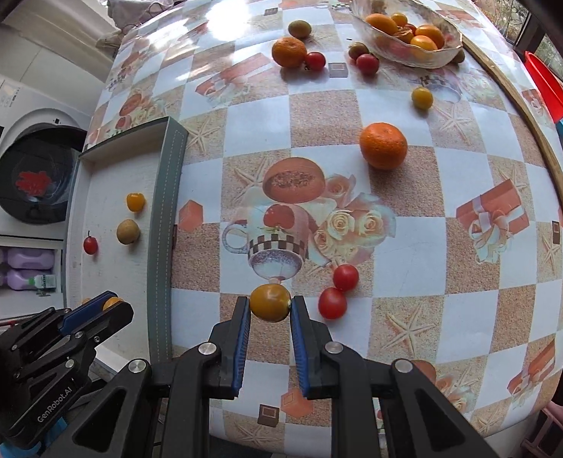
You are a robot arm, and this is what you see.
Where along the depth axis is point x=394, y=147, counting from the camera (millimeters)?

148

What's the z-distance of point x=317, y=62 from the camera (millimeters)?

188

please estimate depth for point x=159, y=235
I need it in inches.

7.6

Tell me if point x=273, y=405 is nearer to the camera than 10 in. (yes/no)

yes

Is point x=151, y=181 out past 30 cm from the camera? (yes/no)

no

